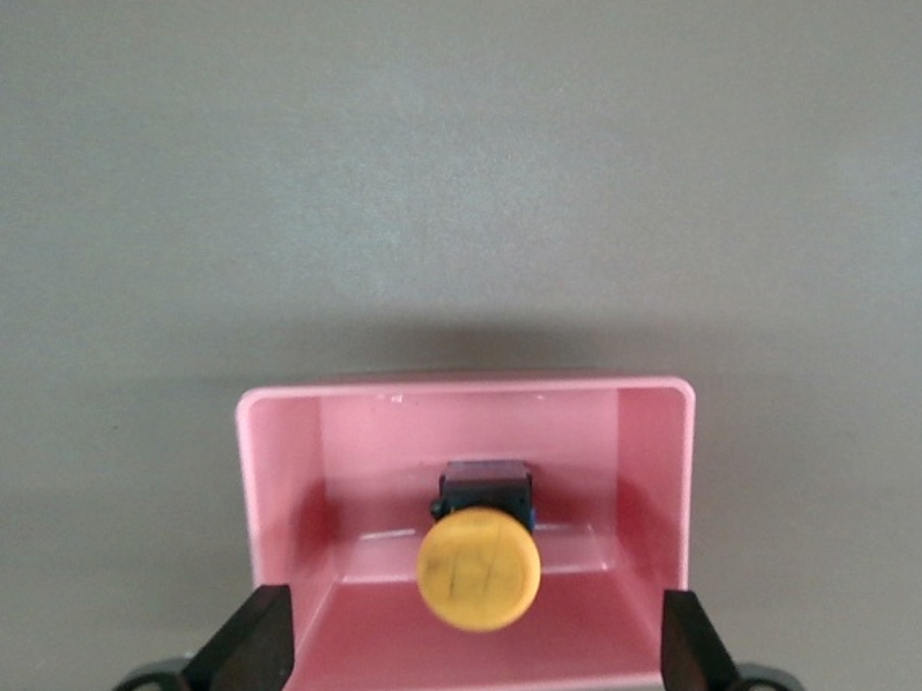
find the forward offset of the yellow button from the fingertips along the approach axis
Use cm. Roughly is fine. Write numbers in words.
three centimetres
